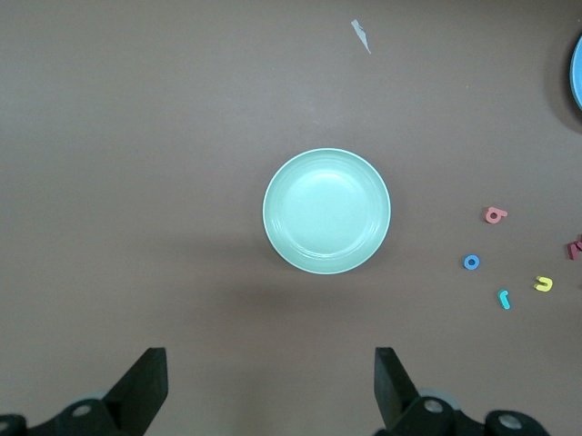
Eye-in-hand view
So how far away from us is the green plate at column 326, row 210 in this picture?
1. 246.9 centimeters 2. 150.9 centimeters 3. 56.4 centimeters 4. 92.3 centimeters
3.
Where along the depth axis is pixel column 426, row 168, counting from the camera?
1. 56.1 centimeters 2. 117.6 centimeters
1.
What's the distance to pixel column 507, row 44 from the camera position?
1. 75.3 centimeters 2. 150.4 centimeters 3. 53.3 centimeters 4. 106.4 centimeters
3.
Need depth of pixel column 261, row 146 from the camera.
1. 55.7 centimeters 2. 93.9 centimeters
1.
Distance between the green plate at column 326, row 210 and pixel column 306, row 421 please
1. 38.3 centimeters 2. 19.6 centimeters
1.
Does the gap between the lens and pixel column 233, row 371 exceed 100 centimeters?
1. Yes 2. No
2.
How far from the camera would you say pixel column 416, row 267 is?
1. 109.9 centimeters 2. 58.5 centimeters 3. 206.3 centimeters
2.
